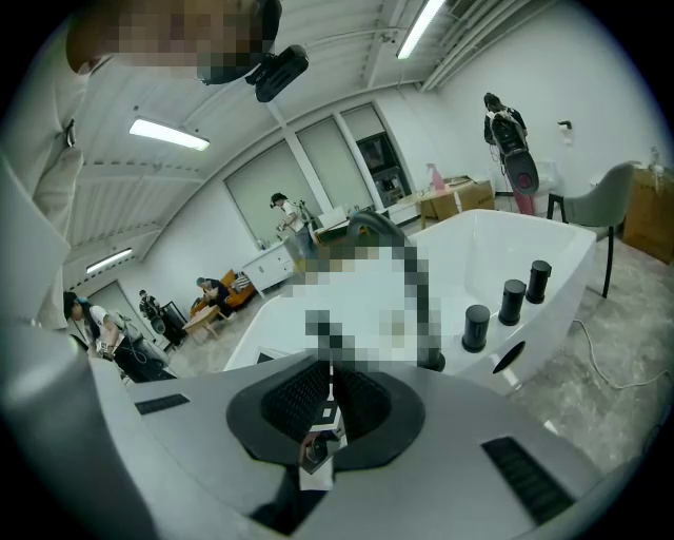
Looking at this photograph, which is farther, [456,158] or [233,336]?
[456,158]

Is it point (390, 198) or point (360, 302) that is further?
point (390, 198)

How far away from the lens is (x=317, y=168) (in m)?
2.625

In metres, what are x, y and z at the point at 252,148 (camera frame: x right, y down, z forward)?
(-1.547, -2.265, 2.345)

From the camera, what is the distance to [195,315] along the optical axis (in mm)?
2309

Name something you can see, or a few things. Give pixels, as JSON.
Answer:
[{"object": "grey chair", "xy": [616, 195]}]

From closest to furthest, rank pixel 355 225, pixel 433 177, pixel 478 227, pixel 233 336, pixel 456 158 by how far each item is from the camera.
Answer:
pixel 355 225, pixel 478 227, pixel 433 177, pixel 233 336, pixel 456 158

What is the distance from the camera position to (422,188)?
2.629 meters

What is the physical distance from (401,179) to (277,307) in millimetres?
3232

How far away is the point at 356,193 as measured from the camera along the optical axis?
2819 millimetres

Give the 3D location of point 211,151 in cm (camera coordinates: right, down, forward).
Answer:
(-210.8, -201.0, 191.4)

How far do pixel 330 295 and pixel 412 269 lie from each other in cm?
74.0

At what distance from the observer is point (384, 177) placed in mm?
2776

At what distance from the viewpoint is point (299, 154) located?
2433 mm

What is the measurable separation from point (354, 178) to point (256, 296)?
301.6cm

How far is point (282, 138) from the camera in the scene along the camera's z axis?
7.691ft

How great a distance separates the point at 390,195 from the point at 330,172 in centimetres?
124.9

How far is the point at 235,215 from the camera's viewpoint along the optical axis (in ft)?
9.073
